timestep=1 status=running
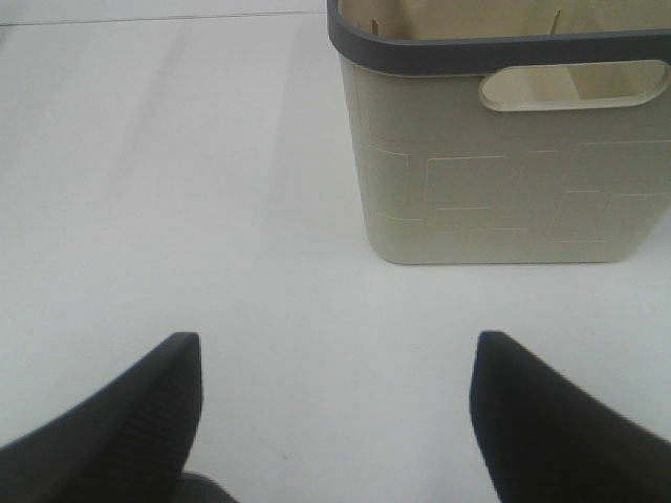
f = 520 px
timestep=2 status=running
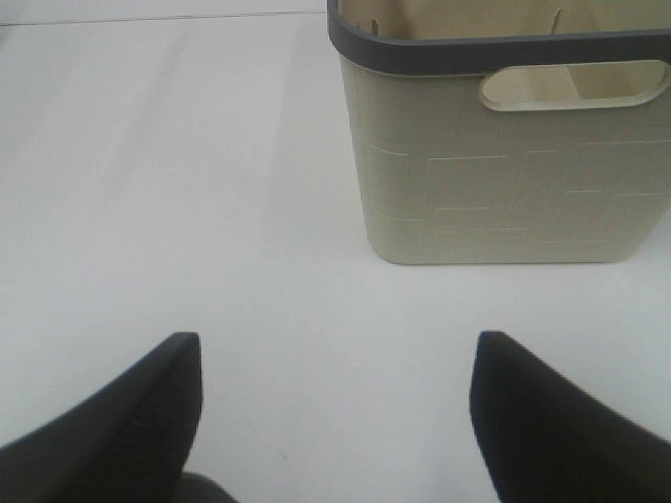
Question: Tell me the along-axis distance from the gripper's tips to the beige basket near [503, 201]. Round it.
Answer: roughly 24 centimeters

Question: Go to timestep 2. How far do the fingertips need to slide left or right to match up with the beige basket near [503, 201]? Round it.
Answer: right: 12 centimeters

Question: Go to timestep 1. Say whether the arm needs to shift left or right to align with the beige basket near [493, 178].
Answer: right

